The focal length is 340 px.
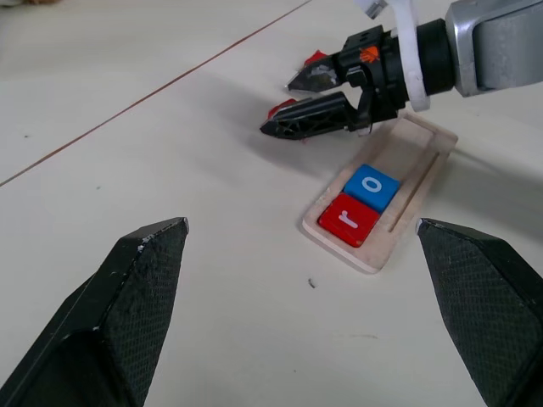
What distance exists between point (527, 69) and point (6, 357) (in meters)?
0.288

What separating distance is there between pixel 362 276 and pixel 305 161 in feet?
0.309

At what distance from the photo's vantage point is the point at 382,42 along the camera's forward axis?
21.1 cm

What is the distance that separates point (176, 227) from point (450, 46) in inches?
7.38

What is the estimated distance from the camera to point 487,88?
190 millimetres

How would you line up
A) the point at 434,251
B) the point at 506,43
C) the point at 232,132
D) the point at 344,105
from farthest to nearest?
1. the point at 232,132
2. the point at 344,105
3. the point at 506,43
4. the point at 434,251

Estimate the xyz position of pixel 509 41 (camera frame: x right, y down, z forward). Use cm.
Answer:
(12.2, -8.4, 17.0)

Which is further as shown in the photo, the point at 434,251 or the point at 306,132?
the point at 306,132

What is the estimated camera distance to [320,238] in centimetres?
21.1

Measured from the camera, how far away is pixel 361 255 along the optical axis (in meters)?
0.207

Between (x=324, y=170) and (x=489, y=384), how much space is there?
189 millimetres

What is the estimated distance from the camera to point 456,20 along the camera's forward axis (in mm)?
179

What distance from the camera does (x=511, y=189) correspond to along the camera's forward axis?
260mm

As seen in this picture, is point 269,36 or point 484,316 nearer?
point 484,316

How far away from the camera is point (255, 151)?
24.8 cm

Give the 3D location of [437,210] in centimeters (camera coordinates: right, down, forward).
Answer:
(11.8, 0.4, 23.9)

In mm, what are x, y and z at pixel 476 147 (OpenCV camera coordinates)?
(175, -49, 285)

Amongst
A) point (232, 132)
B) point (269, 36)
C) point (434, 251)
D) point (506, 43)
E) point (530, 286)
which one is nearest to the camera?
point (530, 286)

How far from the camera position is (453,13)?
182 mm

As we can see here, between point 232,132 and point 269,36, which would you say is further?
point 269,36

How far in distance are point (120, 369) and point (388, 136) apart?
262 mm

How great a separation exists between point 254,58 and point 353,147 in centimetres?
13.6

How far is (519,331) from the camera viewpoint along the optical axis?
0.062 metres
